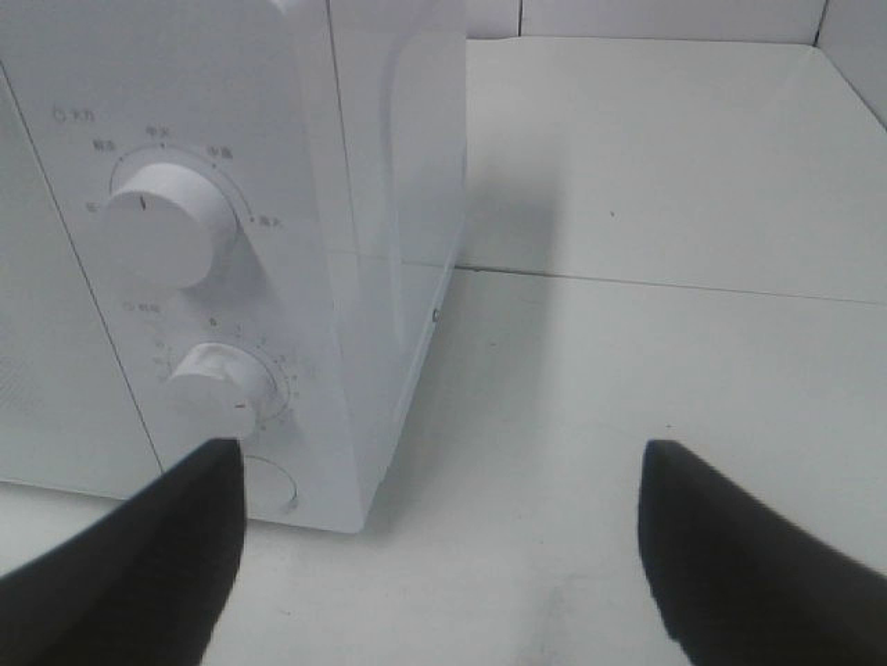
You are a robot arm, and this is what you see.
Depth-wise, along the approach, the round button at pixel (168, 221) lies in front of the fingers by 4.3 inches.
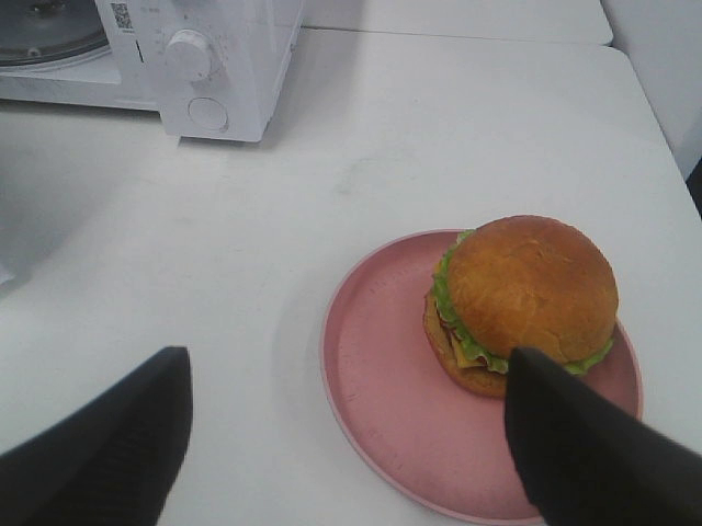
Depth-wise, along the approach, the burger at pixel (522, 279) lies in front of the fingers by 7.2 inches.
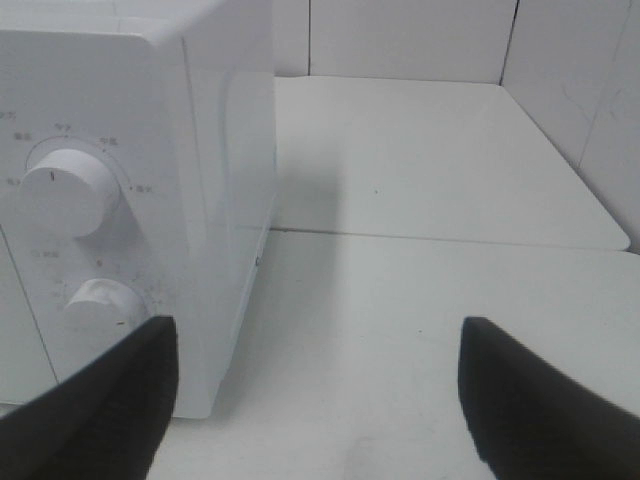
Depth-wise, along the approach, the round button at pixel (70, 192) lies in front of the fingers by 4.3 inches.
